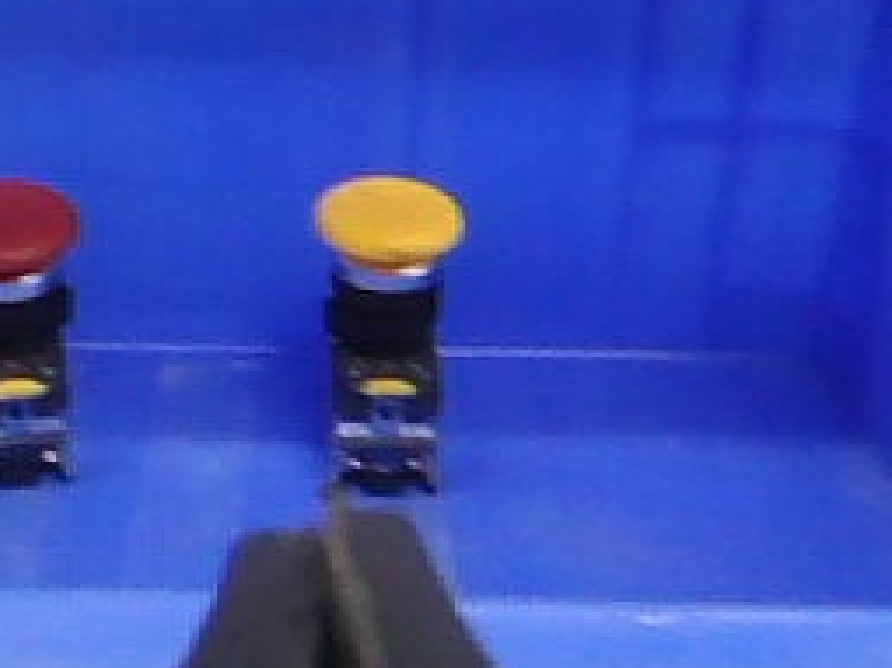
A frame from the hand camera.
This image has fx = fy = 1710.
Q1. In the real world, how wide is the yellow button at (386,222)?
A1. 3.7cm

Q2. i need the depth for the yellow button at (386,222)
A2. 42.7cm

